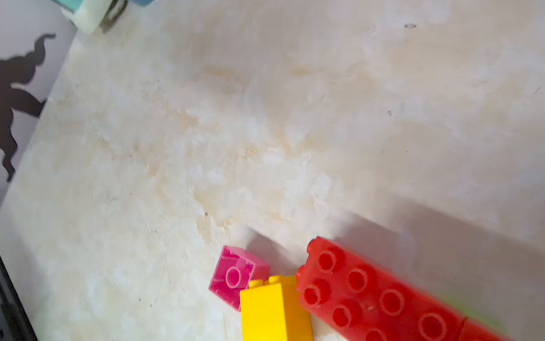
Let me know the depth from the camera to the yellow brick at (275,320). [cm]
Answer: Maybe 18.6 cm.
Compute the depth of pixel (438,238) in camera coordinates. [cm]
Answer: I'd estimate 17.7 cm.
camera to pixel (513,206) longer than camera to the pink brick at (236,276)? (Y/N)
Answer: N.
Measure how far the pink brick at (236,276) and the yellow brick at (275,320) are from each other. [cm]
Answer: approx 5.2 cm
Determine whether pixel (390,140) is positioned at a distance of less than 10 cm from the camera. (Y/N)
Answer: N.
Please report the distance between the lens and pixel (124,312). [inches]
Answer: 12.2 in or so.
